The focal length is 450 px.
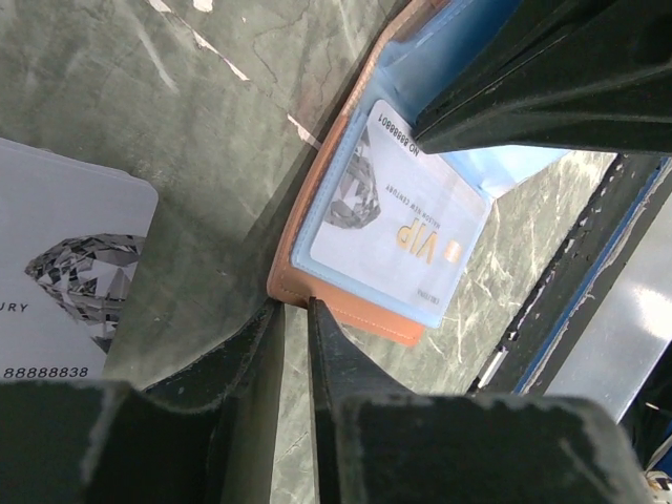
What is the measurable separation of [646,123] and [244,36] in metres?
0.113

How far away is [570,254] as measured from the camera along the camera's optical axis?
0.998 feet

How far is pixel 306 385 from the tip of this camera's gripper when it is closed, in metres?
0.050

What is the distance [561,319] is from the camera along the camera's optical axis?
0.338 m

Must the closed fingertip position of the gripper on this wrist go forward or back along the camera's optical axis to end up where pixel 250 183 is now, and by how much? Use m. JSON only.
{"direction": "back", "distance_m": 0.018}

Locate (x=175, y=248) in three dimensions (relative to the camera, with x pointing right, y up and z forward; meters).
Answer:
(-0.044, 0.001, 0.123)

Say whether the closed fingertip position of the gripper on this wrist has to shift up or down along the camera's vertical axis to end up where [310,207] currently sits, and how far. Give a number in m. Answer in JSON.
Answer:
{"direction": "up", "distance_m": 0.032}

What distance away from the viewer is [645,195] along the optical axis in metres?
0.341

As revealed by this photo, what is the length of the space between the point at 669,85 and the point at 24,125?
0.146 m

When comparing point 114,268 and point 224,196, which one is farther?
point 224,196

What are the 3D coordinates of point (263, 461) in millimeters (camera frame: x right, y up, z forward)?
(-15, -44, 94)

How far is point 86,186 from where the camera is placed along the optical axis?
0.092 metres

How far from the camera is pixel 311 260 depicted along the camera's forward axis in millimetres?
140

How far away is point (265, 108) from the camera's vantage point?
0.408 ft

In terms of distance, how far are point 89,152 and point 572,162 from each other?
9.66 inches

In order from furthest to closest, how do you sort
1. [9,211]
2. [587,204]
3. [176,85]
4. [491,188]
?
[587,204], [491,188], [176,85], [9,211]

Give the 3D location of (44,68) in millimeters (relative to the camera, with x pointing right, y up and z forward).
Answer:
(-59, 37, 89)

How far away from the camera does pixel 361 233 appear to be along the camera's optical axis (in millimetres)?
152

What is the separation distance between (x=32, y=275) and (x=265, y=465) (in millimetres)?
65

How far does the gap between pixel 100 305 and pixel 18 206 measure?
0.029 meters

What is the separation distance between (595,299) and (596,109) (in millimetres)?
292

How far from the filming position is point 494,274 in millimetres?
250

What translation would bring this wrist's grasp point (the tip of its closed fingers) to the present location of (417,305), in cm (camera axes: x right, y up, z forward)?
(4.5, -0.3, 3.4)

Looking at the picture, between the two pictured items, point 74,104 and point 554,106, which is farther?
point 554,106

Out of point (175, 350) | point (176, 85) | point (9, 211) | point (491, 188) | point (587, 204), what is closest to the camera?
point (9, 211)

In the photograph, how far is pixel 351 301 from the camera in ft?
0.522

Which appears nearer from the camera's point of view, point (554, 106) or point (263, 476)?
point (263, 476)
